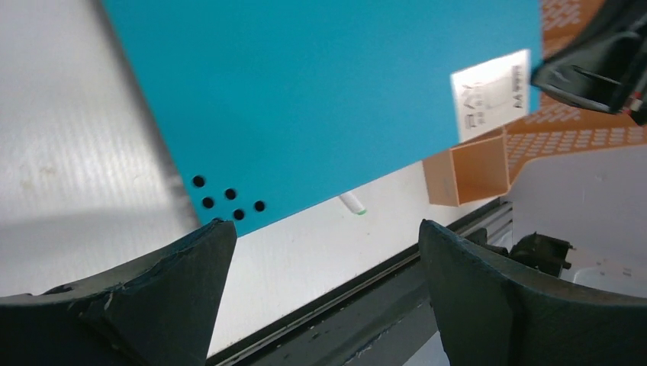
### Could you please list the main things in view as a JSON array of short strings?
["blue panel with black dots and a white label", "white tabletop", "orange perforated container", "small white cylindrical object", "black gripper fingers", "black rail"]

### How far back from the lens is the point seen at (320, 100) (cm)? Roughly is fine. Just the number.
21

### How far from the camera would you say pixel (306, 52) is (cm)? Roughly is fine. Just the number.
20

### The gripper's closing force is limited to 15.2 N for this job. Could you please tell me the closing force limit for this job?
The gripper's closing force is limited to 15.2 N.

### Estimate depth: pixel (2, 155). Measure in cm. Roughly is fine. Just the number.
16

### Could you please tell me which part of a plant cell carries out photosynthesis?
The chloroplast

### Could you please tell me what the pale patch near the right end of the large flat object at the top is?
It looks like a white label with dark markings on it.

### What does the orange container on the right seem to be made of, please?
It looks like plastic.

